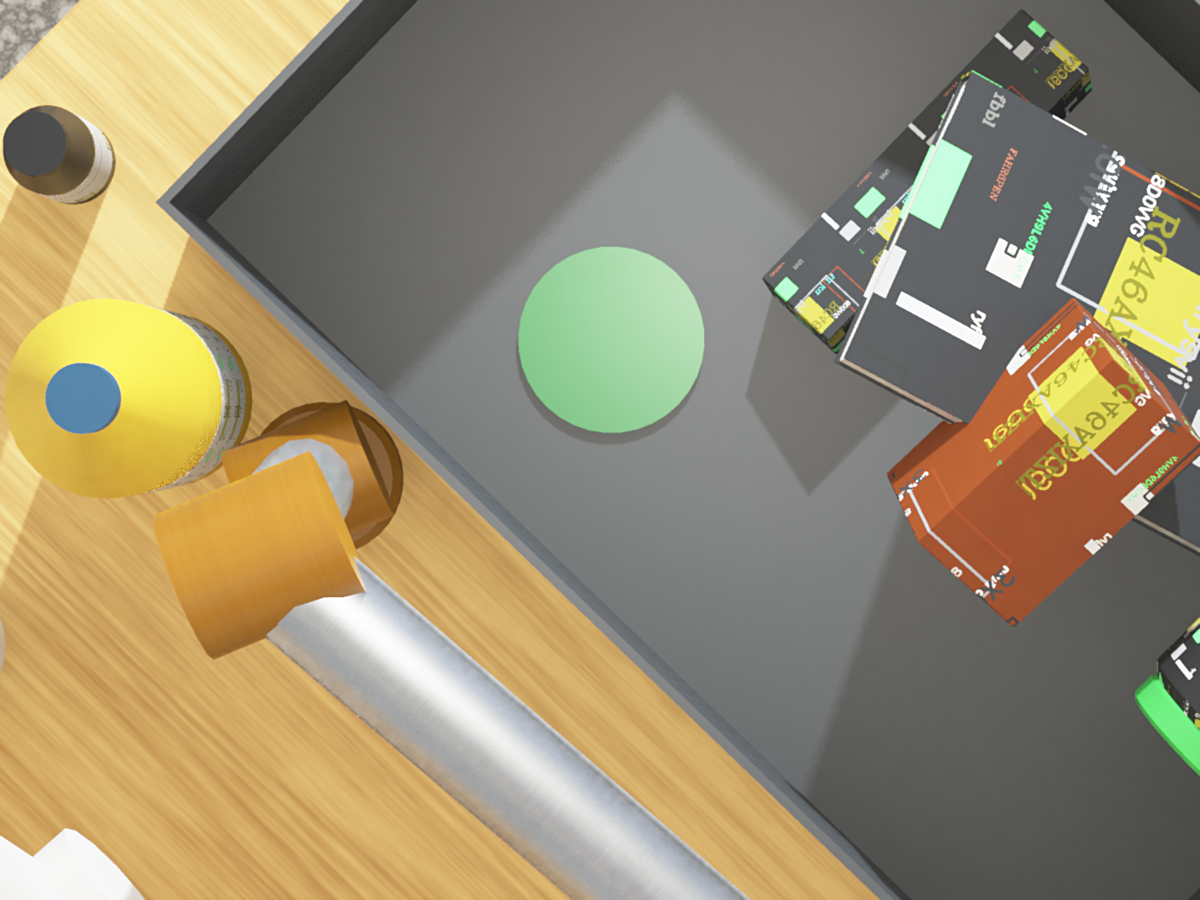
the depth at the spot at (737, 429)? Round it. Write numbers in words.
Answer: one hundred eighty-eight centimetres
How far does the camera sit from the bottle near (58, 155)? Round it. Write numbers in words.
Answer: one hundred seventy-five centimetres
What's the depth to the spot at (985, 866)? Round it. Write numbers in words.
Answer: one hundred eighty-eight centimetres
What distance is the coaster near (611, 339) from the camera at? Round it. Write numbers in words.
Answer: one hundred eighty-eight centimetres
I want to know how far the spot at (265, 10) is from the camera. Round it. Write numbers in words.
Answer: one hundred eighty-eight centimetres
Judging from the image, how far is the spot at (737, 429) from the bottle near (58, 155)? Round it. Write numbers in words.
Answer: thirty-seven centimetres
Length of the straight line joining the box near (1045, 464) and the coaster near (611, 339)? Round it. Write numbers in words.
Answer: twenty-eight centimetres
